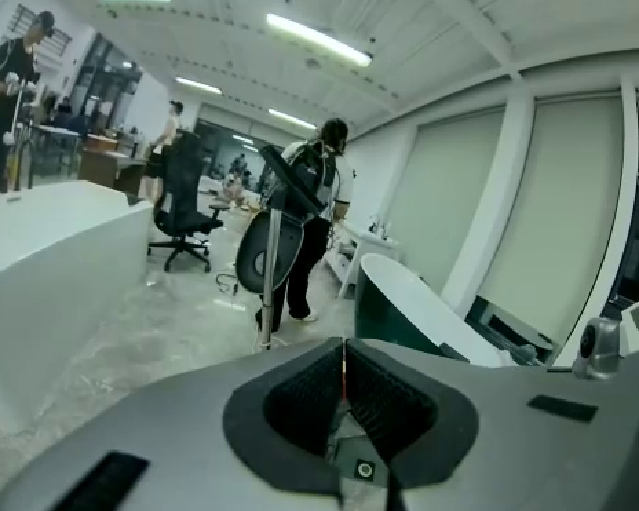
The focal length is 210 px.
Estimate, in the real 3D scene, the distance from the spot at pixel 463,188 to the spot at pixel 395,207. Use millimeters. 1095 millimeters.
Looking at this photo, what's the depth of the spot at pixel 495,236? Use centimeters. 129.3 centimeters.
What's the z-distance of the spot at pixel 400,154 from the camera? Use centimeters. 271.3 centimeters.
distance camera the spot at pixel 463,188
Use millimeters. 1762 millimeters.
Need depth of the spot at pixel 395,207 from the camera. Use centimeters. 279.0 centimeters.
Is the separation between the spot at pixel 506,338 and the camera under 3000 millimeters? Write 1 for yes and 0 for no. 1
